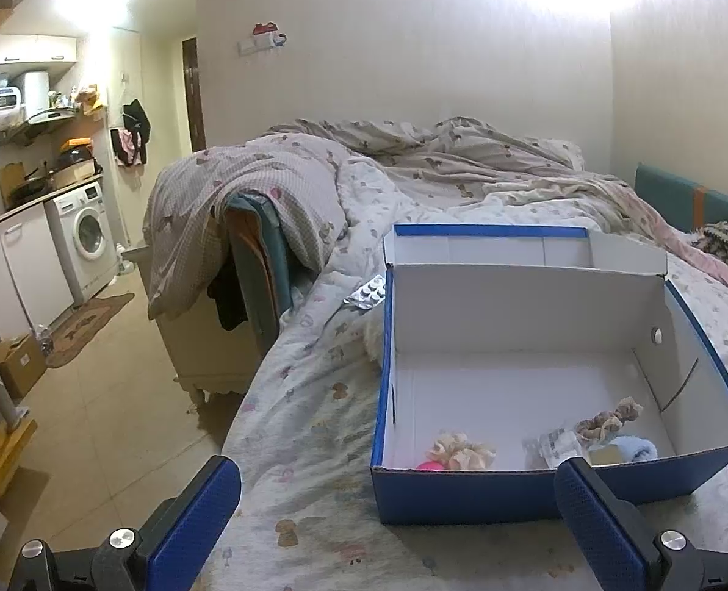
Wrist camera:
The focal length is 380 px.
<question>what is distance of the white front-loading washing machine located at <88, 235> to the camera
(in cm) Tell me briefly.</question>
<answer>Close to 234.1 centimetres.</answer>
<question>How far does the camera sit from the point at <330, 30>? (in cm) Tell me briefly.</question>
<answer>About 146.9 centimetres from the camera.</answer>
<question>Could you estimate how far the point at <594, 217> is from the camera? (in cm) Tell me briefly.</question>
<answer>Looks like 103.5 centimetres.</answer>
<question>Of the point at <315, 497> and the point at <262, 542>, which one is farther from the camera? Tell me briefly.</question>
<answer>The point at <315, 497>, by depth.</answer>
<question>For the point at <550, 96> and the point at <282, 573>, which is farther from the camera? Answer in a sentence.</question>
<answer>The point at <550, 96> is deeper.</answer>
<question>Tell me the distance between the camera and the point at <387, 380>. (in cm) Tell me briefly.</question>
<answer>Approximately 27.6 centimetres.</answer>
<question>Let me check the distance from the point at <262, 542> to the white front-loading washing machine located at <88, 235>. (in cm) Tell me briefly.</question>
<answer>302.1 centimetres</answer>
